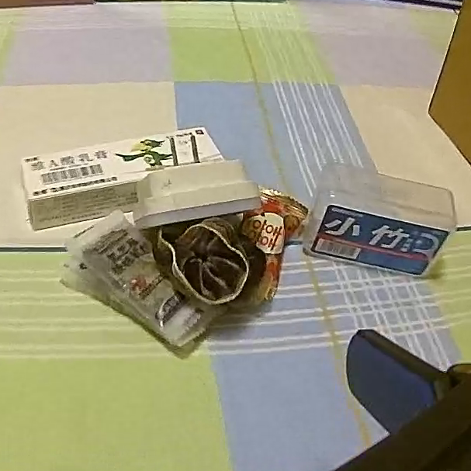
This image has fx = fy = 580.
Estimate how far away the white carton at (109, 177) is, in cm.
36.4
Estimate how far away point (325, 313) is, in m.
0.316
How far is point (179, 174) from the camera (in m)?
0.308
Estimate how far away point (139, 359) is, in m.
0.290
